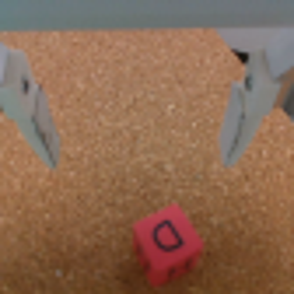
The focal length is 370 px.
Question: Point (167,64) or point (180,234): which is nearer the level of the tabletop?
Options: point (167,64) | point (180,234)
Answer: point (167,64)

